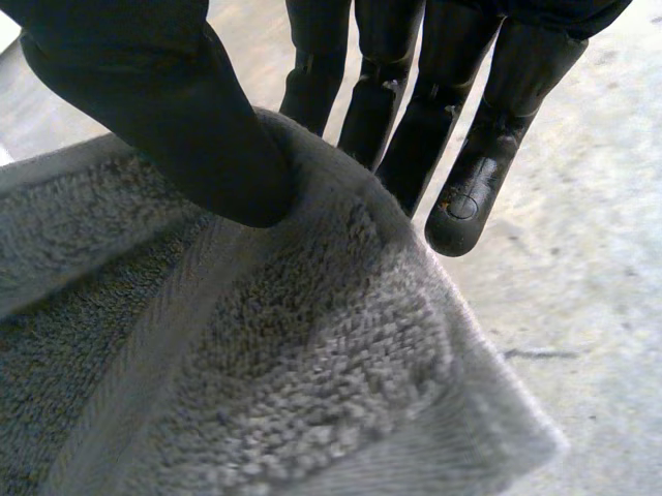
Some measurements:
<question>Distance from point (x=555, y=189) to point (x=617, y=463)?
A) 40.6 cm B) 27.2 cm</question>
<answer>A</answer>
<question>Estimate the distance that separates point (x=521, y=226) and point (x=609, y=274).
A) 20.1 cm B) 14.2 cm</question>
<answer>B</answer>
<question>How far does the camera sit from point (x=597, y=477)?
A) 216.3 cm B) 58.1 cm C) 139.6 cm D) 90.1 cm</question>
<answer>B</answer>
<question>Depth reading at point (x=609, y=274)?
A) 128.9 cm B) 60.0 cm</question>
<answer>B</answer>
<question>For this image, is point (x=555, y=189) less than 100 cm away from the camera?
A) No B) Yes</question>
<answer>B</answer>
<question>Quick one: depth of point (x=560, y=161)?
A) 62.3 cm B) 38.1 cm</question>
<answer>A</answer>
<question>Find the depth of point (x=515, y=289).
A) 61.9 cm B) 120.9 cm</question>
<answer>A</answer>
